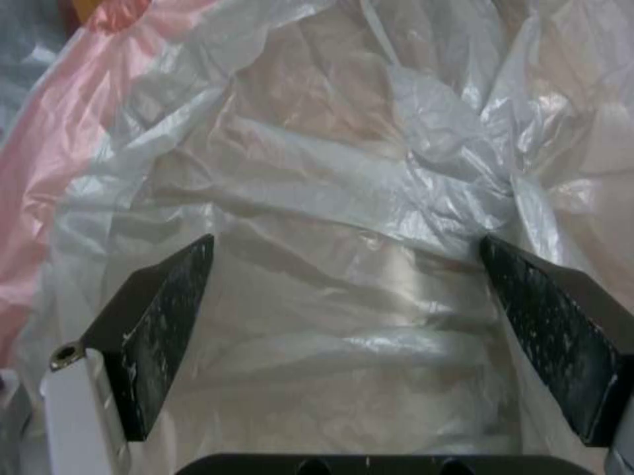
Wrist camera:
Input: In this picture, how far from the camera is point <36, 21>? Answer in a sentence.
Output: It's about 261 mm away.
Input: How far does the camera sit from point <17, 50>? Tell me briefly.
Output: Approximately 260 mm.
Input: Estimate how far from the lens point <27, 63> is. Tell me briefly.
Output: About 264 mm.
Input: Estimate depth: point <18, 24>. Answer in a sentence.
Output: It's roughly 255 mm from the lens.
